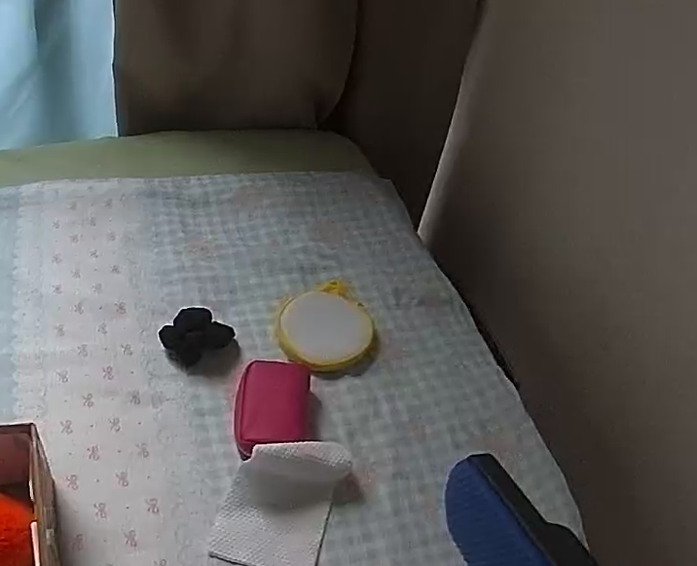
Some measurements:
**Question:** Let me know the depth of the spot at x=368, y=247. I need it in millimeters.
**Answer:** Estimated at 794 mm.

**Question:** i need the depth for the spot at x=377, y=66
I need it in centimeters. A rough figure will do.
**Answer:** I'd say 94 cm.

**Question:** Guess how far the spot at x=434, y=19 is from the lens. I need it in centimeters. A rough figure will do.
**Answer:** It's about 88 cm away.

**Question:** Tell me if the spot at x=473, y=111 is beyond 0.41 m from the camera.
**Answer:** Yes.

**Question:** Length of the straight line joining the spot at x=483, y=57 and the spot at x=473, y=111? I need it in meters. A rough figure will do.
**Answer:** Approximately 0.09 m.

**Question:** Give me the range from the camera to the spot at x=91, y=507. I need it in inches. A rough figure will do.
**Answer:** Its depth is about 19 in.

